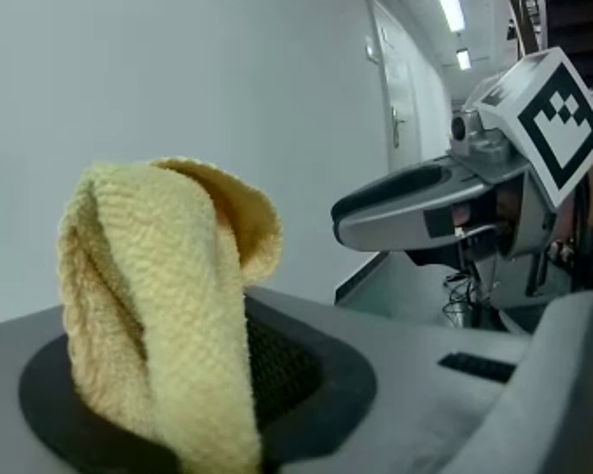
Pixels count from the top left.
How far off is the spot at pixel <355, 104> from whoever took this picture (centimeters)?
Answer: 154.0
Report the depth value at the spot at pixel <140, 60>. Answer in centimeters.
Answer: 50.3
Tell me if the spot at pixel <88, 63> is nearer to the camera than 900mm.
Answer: yes
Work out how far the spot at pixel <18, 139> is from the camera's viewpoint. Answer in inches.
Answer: 12.7
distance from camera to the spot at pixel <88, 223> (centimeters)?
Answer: 5.7
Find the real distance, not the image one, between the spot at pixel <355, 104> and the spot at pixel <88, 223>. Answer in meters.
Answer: 1.731
